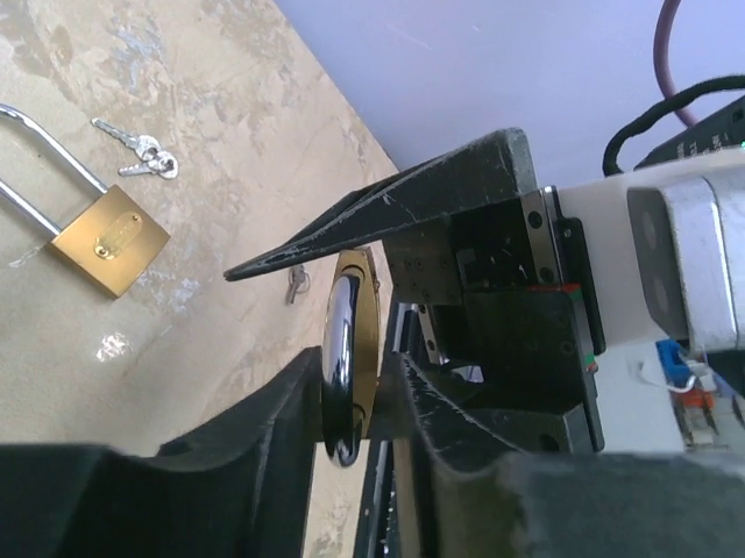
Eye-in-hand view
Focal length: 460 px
How far would the fingers have to move in a straight line to touch the key located at (146, 145)?
Answer:
25 cm
What is the depth gap between the gripper fingertips and the padlock located at (112, 241), along the approach direction only?
Answer:
11 cm
Which way must you shift to be aligned with the padlock located at (112, 241): left or right?
Answer:
Left
